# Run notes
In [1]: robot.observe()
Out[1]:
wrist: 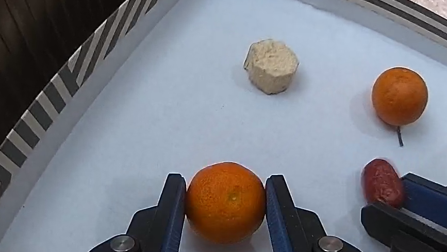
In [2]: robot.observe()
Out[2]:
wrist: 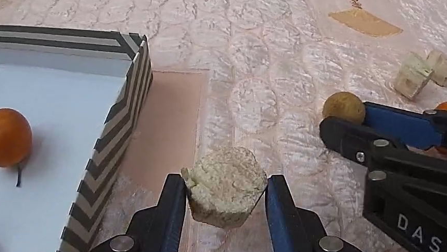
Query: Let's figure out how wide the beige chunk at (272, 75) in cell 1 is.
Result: About 1.1 in
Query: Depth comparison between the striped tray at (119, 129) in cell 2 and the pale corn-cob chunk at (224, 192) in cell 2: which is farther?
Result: The striped tray
